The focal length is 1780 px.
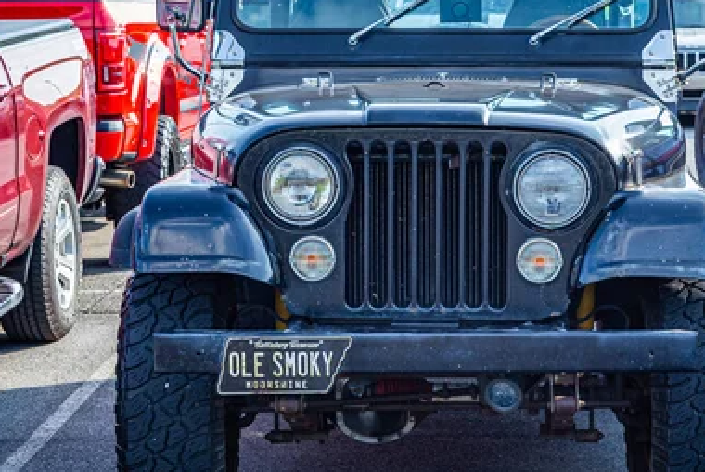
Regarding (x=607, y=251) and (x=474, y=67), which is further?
(x=474, y=67)

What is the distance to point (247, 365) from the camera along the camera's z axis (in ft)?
15.0

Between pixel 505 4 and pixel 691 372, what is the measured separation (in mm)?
1962

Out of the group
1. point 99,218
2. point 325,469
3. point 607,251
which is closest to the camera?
point 607,251

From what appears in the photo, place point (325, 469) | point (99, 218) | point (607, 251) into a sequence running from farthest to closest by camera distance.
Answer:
1. point (99, 218)
2. point (325, 469)
3. point (607, 251)

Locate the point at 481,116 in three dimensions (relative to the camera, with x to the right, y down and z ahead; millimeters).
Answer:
(343, -318, 4713)

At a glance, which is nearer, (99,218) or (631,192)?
(631,192)

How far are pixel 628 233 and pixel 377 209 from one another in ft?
2.21

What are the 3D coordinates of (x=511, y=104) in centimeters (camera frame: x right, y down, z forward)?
(44, -37, 496)

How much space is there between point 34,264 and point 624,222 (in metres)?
3.69

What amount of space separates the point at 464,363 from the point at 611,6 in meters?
2.07

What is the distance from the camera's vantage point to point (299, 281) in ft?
15.8

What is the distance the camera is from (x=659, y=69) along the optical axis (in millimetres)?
6094

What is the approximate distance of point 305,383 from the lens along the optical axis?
4561 mm

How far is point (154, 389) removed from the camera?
189 inches

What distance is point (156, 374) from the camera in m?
4.81

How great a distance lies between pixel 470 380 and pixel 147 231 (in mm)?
958

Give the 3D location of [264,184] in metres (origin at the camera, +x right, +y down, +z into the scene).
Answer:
(-0.24, -0.14, 4.78)

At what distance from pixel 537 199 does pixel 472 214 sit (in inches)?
7.2

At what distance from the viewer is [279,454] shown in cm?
610

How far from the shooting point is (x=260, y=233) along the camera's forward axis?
4.78 metres

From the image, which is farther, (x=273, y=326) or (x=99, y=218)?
(x=99, y=218)

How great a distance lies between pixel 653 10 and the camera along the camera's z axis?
6.17 meters
